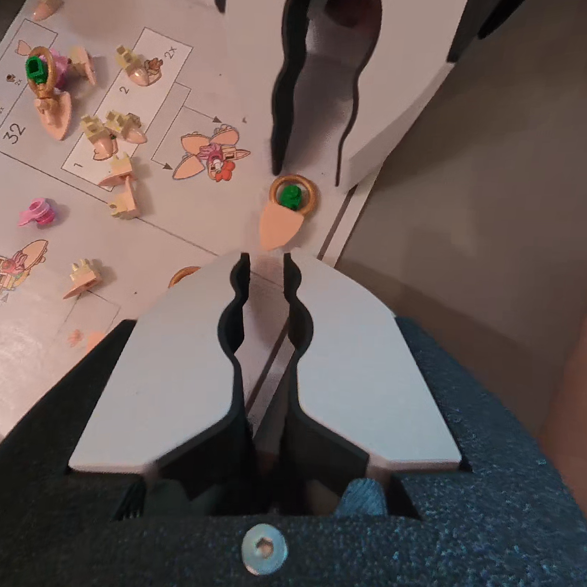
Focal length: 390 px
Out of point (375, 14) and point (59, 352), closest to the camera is point (59, 352).
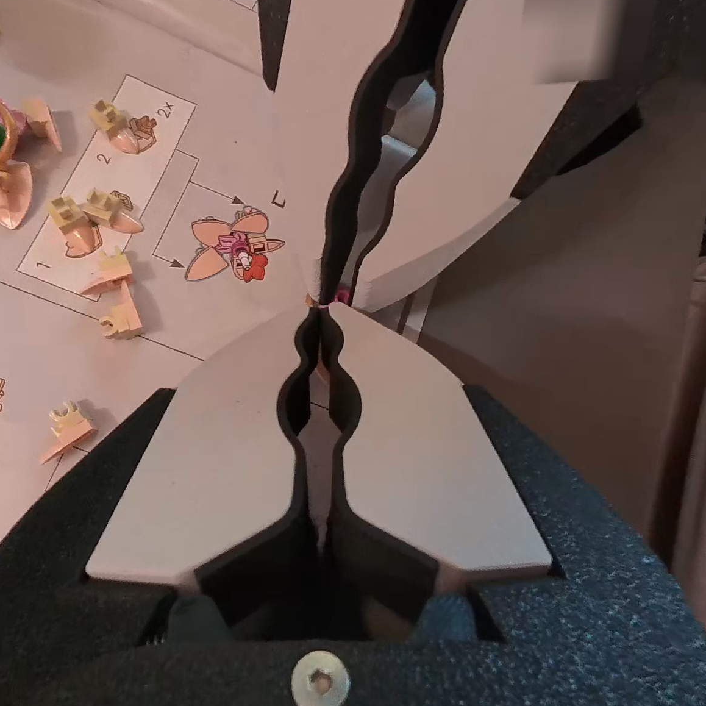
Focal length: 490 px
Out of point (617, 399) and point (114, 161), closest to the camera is point (114, 161).
